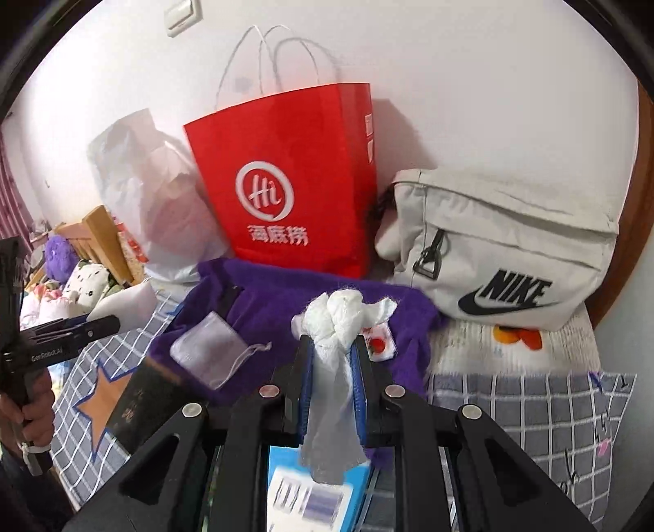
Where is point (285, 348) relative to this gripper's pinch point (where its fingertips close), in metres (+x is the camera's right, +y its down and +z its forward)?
(-0.060, 0.050, 0.173)

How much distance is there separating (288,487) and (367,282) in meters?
0.253

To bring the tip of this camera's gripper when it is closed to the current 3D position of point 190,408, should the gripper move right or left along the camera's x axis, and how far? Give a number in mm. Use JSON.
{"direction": "left", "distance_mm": 46}

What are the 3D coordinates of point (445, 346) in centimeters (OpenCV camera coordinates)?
(13.9, 8.4, 28.0)

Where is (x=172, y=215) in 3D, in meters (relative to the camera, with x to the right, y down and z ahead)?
(-0.255, -0.101, 0.335)

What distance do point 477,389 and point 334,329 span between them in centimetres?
22.1

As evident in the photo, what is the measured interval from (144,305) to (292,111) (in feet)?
0.809

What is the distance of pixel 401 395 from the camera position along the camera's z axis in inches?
2.94

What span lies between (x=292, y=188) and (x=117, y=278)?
94.9 cm

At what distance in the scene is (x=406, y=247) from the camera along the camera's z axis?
0.301 meters

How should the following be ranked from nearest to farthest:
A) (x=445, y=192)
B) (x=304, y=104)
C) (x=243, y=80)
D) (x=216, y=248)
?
1. (x=304, y=104)
2. (x=445, y=192)
3. (x=243, y=80)
4. (x=216, y=248)

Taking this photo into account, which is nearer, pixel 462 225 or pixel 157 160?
pixel 462 225

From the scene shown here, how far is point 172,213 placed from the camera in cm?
33.4

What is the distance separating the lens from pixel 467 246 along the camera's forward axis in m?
0.244

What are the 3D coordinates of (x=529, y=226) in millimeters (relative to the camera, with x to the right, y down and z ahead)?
(217, -58, 211)

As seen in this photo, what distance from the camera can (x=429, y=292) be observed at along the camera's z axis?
0.292 meters

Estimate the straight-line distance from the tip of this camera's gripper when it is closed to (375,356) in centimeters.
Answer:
16.1

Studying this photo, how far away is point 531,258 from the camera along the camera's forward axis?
8.48 inches

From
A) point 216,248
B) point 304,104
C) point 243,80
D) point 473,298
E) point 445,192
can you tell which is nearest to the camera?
point 304,104

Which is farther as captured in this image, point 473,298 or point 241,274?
point 241,274

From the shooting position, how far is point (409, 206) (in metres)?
0.267

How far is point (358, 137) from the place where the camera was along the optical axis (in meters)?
0.250

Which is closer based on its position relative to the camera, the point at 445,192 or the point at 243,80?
the point at 445,192

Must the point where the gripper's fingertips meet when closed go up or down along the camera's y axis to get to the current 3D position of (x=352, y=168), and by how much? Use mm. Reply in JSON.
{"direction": "up", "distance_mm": 155}

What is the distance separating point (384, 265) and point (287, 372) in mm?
318

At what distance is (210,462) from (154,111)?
2.043 ft

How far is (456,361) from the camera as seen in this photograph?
0.858 ft
